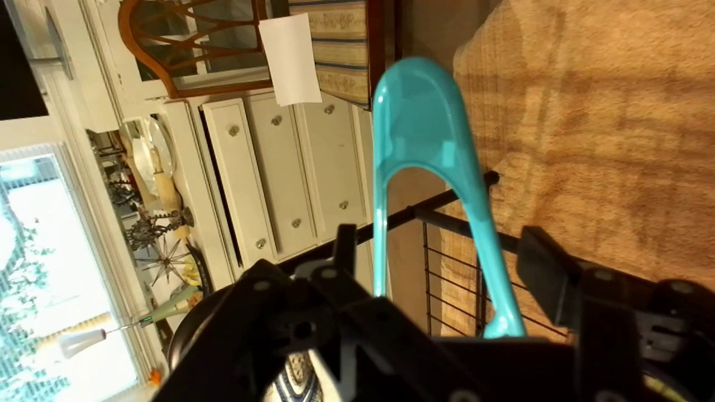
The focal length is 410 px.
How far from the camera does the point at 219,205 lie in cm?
157.6

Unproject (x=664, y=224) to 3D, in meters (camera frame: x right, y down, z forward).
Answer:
(0.290, 0.021, 0.391)

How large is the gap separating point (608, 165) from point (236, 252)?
147.4cm

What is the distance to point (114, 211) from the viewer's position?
1.74 meters

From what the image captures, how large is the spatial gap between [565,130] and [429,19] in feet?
3.89

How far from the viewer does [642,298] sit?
11.7cm

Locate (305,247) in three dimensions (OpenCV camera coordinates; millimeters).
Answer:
(-247, 200, 1838)

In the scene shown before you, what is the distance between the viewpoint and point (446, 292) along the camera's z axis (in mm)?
581

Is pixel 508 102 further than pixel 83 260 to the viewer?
No

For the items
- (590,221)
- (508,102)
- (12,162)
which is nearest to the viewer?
(590,221)

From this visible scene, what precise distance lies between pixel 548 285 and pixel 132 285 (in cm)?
205.2

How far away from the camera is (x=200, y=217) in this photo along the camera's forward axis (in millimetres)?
1550

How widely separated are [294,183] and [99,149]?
891 millimetres

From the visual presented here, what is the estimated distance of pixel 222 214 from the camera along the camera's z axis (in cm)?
159.0

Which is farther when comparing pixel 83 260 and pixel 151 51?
pixel 83 260

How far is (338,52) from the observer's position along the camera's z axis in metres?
1.23

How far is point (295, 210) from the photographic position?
175.7 centimetres
